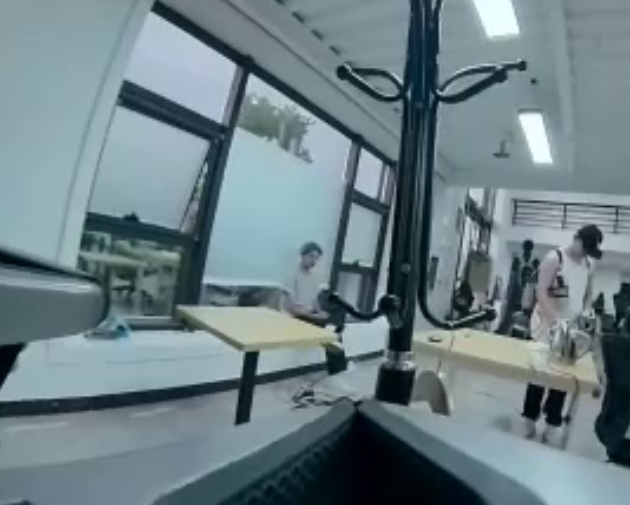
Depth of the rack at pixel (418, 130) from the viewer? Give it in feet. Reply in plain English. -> The picture puts the rack at pixel (418, 130) at a depth of 1.6 feet.
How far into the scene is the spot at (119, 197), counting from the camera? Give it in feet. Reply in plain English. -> The camera is separated from the spot at (119, 197) by 7.4 feet.
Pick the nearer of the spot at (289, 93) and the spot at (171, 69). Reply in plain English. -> Of the spot at (289, 93) and the spot at (171, 69), the shallower in depth is the spot at (171, 69).
